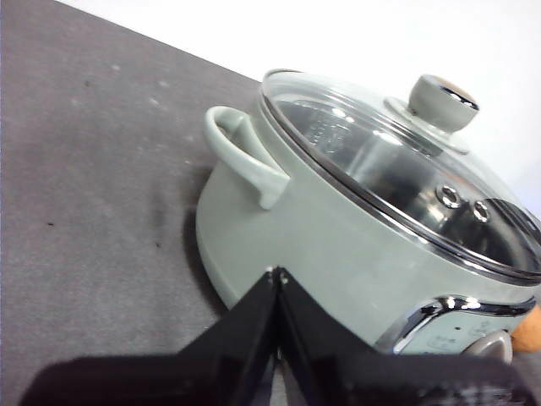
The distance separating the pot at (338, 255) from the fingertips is 7.2 cm.
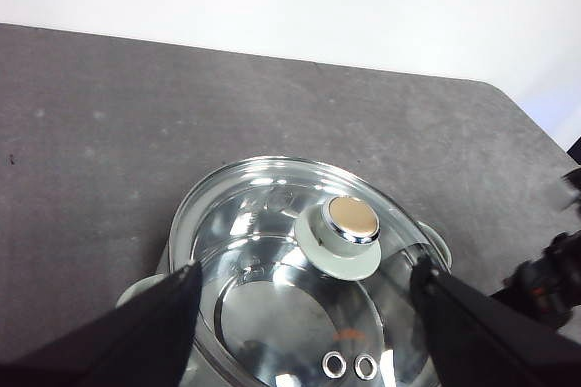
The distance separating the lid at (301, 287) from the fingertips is 33.6 cm.
